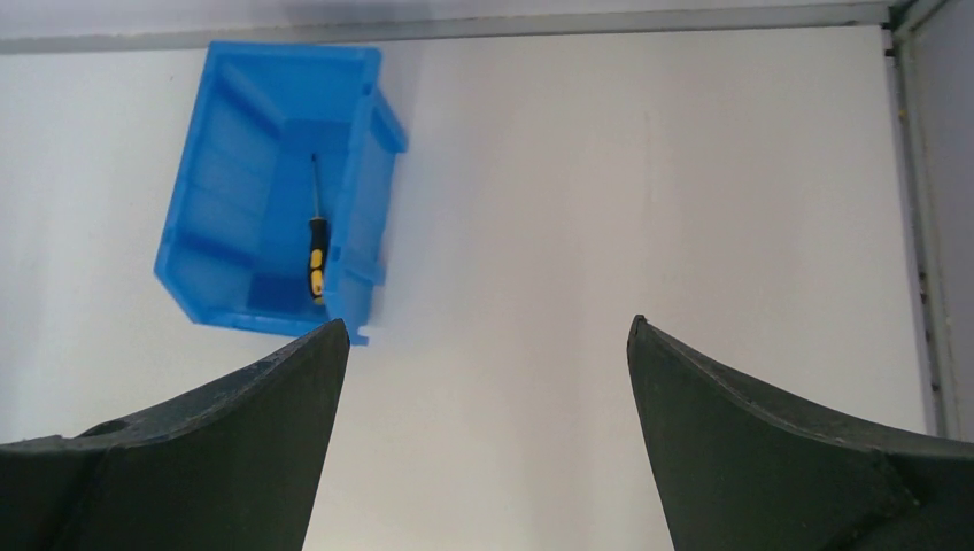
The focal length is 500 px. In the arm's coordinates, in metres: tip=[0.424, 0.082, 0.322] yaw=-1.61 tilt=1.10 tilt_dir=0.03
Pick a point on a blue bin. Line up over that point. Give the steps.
Blue bin: at (292, 103)
Spot straight below the gripper: (529, 364)
Offset right in the picture ≈ -0.227 m
Offset up in the picture ≈ 0.250 m
Picture right, in the arm's axes = (cos(yaw), sin(yaw)) = (cos(-1.61), sin(-1.61)) = (-0.039, -0.999)
Picture up, in the arm's axes = (-sin(yaw), cos(yaw)) = (0.999, -0.039)
Move = offset right × picture right + offset up × picture up = -0.227 × (-0.039, -0.999) + 0.250 × (0.999, -0.039) = (0.259, 0.217) m
Goal = tip + move = (0.424, 0.082) + (0.259, 0.217) = (0.683, 0.299) m
Distance to move = √(0.259² + 0.217²) = 0.338 m
Already lined up (within 0.02 m)? 0.338 ≥ 0.02, so no
